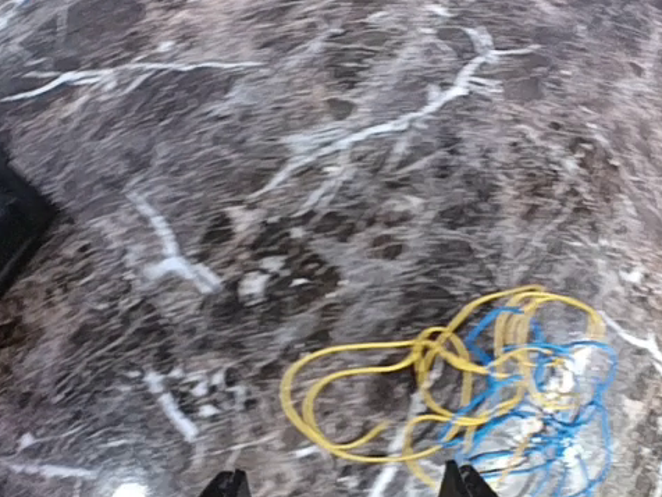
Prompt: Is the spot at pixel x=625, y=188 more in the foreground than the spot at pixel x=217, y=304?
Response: No.

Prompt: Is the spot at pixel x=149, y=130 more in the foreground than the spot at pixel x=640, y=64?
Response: Yes.

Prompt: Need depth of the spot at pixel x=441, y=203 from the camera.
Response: About 25.2 centimetres.

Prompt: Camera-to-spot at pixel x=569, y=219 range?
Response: About 25.8 centimetres.

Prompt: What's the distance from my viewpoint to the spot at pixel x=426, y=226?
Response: About 24.7 centimetres.

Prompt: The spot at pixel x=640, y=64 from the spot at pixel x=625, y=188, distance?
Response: About 12.8 centimetres.

